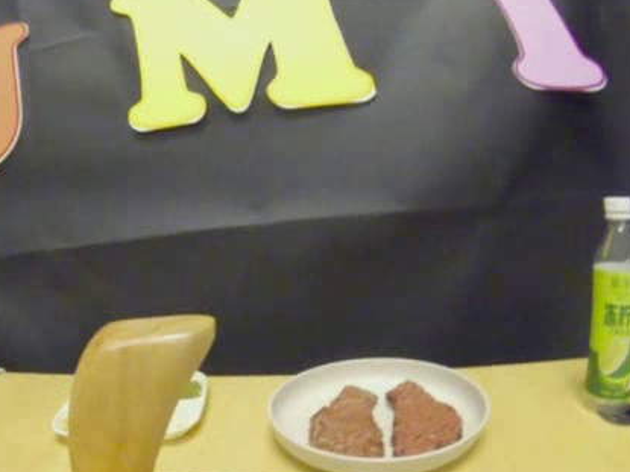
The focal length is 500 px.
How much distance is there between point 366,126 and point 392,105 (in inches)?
2.09

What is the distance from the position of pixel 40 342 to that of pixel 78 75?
48.3 cm

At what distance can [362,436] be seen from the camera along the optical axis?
1.279ft

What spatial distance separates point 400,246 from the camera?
0.658m

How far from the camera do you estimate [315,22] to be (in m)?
0.664

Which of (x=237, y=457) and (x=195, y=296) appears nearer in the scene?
(x=237, y=457)

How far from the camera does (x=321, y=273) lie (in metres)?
0.658

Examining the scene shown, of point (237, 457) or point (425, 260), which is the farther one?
point (425, 260)

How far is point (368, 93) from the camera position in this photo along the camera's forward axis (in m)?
0.661

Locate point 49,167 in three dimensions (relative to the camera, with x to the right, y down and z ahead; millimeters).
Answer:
(-383, -129, 647)

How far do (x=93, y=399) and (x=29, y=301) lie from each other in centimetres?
68.4

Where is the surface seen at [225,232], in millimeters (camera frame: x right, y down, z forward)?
(-120, -5, 654)

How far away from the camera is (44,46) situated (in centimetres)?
65.0

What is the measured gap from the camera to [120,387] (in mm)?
84

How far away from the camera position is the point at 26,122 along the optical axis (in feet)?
2.123

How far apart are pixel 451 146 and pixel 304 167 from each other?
21.0 cm

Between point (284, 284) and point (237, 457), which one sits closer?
point (237, 457)

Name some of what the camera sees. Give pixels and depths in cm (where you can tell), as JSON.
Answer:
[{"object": "wooden spoon", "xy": [131, 410], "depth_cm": 8.4}, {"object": "green bottle", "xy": [620, 302]}]
